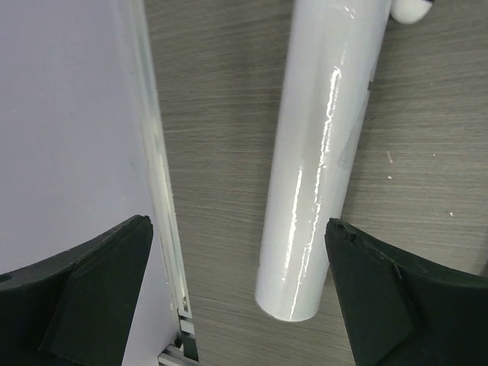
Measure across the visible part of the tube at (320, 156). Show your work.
True size ≈ 6.1 cm
Endpoints: (275, 145), (352, 164)
Size in pixels = √((352 − 275)² + (164 − 145)²) = 79 px
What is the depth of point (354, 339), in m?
0.111
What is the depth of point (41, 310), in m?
0.067
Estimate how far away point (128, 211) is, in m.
0.413
